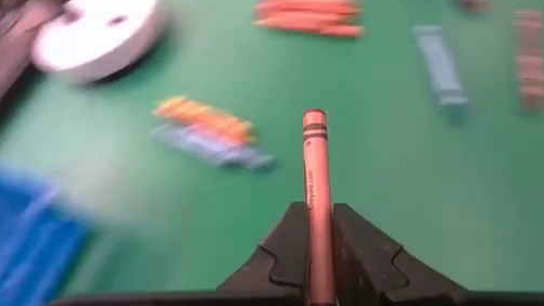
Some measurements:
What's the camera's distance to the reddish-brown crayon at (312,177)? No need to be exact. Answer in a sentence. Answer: The range from the camera to the reddish-brown crayon at (312,177) is 0.10 meters.
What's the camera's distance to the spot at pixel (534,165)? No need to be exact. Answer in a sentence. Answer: The range from the camera to the spot at pixel (534,165) is 0.21 meters.
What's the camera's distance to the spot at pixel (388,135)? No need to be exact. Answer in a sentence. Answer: The range from the camera to the spot at pixel (388,135) is 0.24 meters.
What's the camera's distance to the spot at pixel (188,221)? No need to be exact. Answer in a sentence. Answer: The range from the camera to the spot at pixel (188,221) is 0.26 meters.
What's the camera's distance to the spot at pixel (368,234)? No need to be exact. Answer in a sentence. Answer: The range from the camera to the spot at pixel (368,234) is 0.08 meters.
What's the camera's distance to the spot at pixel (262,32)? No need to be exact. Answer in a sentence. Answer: The range from the camera to the spot at pixel (262,32) is 0.33 meters.
